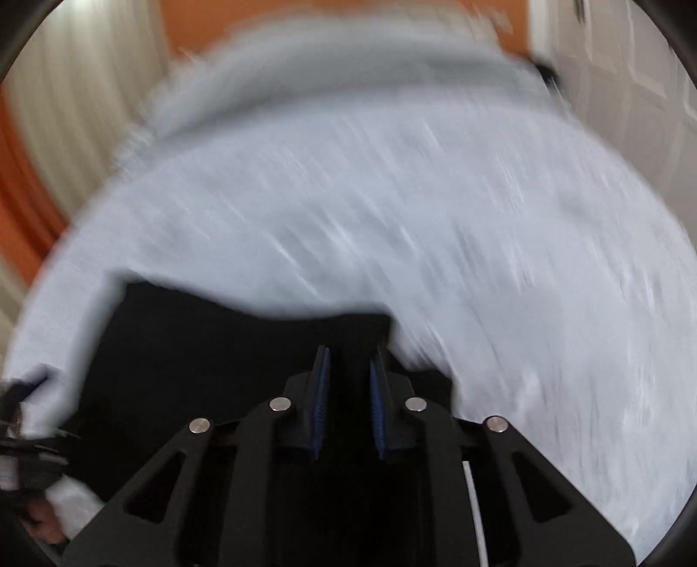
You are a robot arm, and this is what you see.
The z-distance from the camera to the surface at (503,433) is 60 mm.
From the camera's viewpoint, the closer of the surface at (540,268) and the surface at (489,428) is the surface at (489,428).
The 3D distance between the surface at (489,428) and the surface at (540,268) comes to 206 mm.
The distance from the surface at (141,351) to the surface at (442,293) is 278 mm.
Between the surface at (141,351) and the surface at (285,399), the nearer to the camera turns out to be the surface at (285,399).
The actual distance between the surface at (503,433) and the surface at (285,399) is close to 70 mm.
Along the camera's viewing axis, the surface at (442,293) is 205 mm out.
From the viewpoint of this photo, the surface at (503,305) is 188 mm away.
